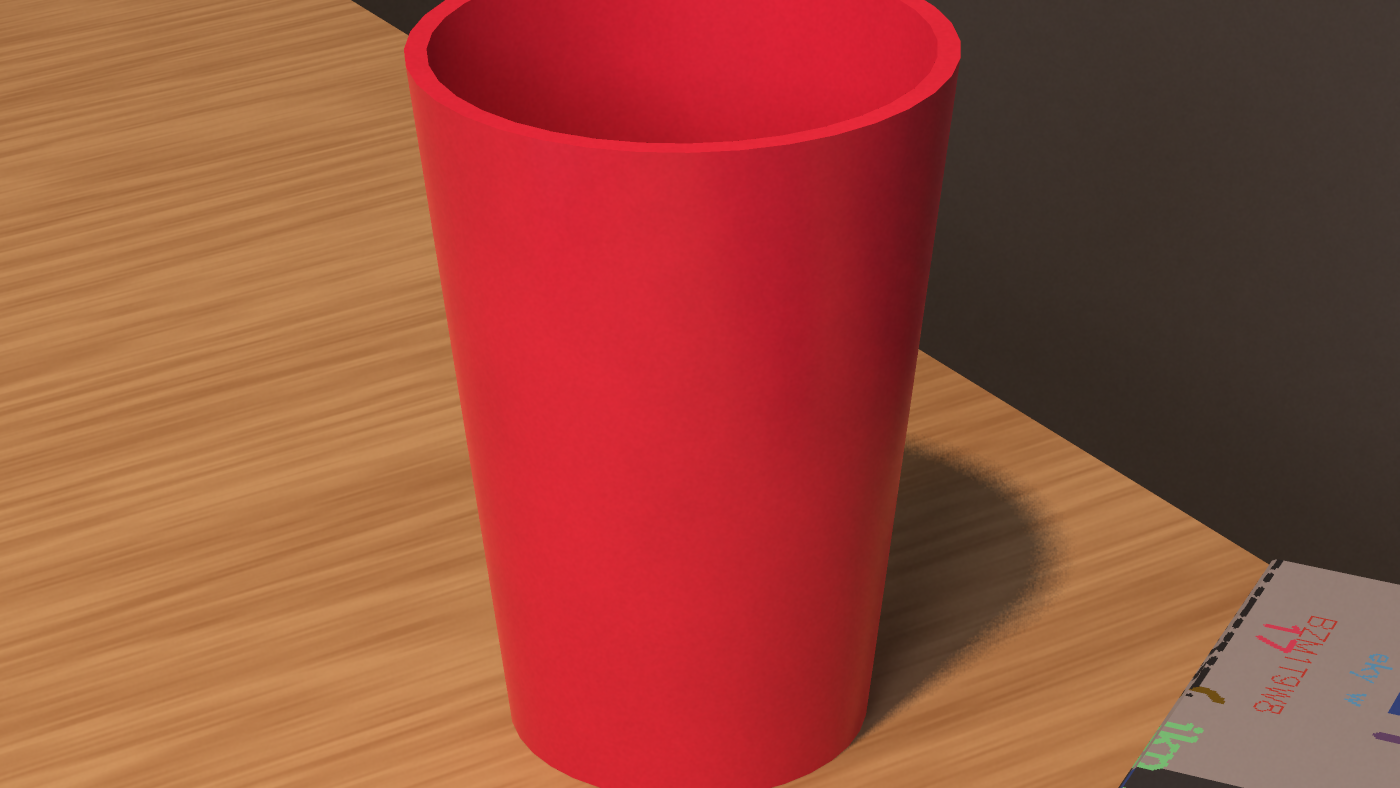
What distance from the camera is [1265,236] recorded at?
85.3 cm

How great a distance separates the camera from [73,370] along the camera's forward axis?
0.64m

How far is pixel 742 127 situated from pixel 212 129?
228 millimetres

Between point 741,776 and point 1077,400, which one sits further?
point 1077,400

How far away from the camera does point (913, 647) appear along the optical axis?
0.55 m

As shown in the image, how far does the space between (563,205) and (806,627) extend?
7.4 centimetres

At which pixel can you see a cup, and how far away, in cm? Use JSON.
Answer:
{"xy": [685, 356], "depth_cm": 47.3}

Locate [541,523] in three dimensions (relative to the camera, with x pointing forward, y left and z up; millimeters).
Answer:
(496, 21, -17)

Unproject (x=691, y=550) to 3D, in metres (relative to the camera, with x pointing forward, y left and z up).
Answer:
(0.490, 0.001, -0.021)

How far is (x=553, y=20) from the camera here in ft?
1.70

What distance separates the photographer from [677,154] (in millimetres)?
457

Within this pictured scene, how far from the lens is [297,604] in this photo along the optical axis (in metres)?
0.56

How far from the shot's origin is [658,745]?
1.666 ft

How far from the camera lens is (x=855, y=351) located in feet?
1.58

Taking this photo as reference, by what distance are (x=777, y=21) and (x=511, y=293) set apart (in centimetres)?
6.8

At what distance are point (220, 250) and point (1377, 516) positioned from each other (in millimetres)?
299

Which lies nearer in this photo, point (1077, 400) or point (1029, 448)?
point (1029, 448)

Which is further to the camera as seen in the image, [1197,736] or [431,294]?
[431,294]
